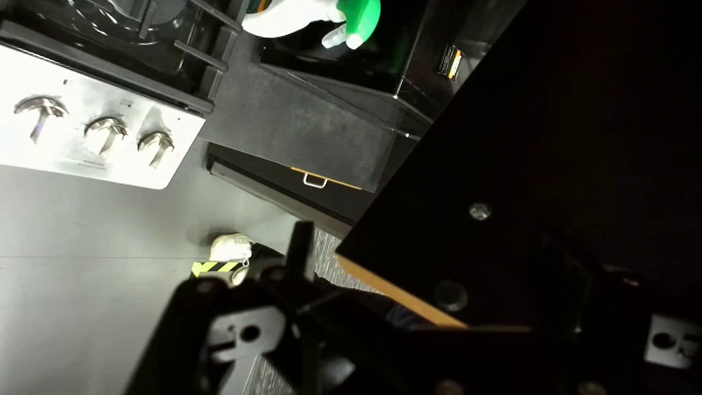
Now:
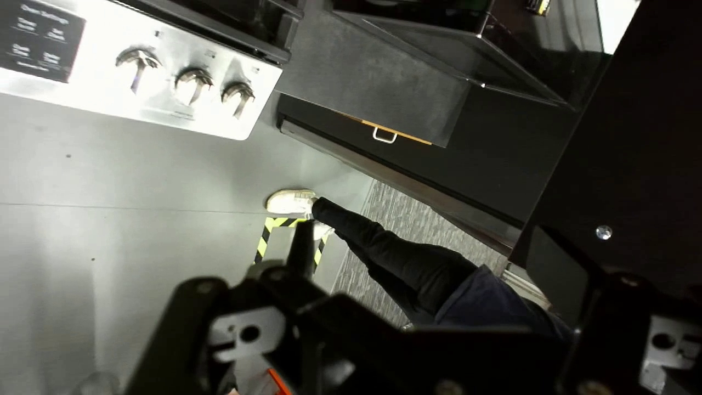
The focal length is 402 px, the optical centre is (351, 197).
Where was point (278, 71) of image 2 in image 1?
[201, 121]
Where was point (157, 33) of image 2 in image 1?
[65, 81]
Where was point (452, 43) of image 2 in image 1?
[373, 100]
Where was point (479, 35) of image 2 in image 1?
[395, 96]
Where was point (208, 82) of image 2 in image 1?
[122, 131]
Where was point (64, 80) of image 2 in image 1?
out of view
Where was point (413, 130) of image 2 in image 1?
[342, 177]
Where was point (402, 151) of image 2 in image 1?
[334, 196]
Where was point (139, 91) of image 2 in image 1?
[40, 140]
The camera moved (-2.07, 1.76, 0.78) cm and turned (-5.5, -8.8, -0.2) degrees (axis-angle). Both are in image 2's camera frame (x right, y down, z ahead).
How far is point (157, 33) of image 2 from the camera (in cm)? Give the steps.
In image 1: (65, 81)
Lens distortion: small
Corrected for the turn = (65, 81) rotated by (5.5, 8.8, 0.2) degrees = (143, 50)
Shift in y = 50 - 33 = 17 px
Pixels from centre = 50 - 197 = -147 px
Depth = (focal length × move down - pixels from centre × move ahead) / shift = (402 × 1.76 - (-147) × 0.78) / 17 = (707.52 - (-114.66)) / 17 = 822.18 / 17 = 48.4 cm
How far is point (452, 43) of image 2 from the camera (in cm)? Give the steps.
In image 1: (373, 100)
Lens distortion: small
Corrected for the turn = (373, 100) rotated by (5.5, 8.8, 0.2) degrees = (438, 56)
Shift in x = 438 - 452 = -14 px
Pixels from centre = 438 - 351 = 87 px
Depth = (focal length × move right - pixels from centre × move ahead) / shift = (402 × (-2.07) - 87 × 0.78) / (-14) = (-832.14 - 67.86) / (-14) = -900 / (-14) = 64.3 cm
